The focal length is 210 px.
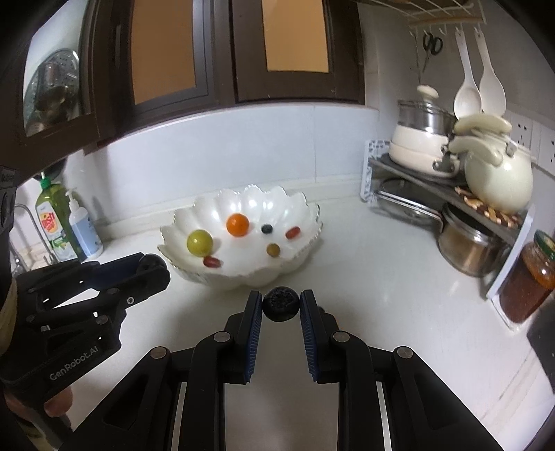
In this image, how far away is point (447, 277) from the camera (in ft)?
0.96

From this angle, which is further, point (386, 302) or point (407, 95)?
point (407, 95)

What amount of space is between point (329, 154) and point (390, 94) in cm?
25.9

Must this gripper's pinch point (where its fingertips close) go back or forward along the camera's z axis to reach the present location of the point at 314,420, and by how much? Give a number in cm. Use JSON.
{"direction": "forward", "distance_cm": 2.7}

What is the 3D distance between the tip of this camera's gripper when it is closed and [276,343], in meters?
0.14

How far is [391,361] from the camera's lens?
0.209 ft

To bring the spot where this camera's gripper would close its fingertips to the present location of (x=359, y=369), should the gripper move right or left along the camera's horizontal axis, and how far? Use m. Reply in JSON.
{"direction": "right", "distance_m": 0.025}

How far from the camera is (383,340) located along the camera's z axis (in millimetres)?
225

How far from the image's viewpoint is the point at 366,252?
372mm

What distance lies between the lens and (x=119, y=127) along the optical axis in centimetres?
38.5

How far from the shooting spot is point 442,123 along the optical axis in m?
0.28

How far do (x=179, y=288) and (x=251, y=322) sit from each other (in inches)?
11.04

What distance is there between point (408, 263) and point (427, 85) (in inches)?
16.93

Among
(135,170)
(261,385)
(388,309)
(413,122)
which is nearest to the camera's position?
(261,385)

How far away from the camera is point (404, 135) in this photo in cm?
34.6

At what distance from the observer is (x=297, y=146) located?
474 mm

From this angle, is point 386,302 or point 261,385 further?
point 386,302

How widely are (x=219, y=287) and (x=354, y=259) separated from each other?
22.7cm

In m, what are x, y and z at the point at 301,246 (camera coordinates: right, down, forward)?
(0.035, 0.013, 0.347)

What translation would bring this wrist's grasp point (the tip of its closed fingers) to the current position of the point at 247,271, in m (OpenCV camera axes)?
(-0.054, 0.016, 0.210)

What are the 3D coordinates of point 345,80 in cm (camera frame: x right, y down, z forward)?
(17.9, -43.3, 45.0)

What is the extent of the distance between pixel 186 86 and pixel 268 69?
236 millimetres

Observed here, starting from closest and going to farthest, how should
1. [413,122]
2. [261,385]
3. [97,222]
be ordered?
[261,385] < [413,122] < [97,222]

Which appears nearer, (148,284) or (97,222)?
(148,284)

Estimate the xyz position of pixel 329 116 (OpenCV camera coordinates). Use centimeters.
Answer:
(11.7, -29.3, 44.3)

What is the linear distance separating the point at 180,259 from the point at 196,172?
227 millimetres

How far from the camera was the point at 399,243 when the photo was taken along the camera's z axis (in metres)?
0.39
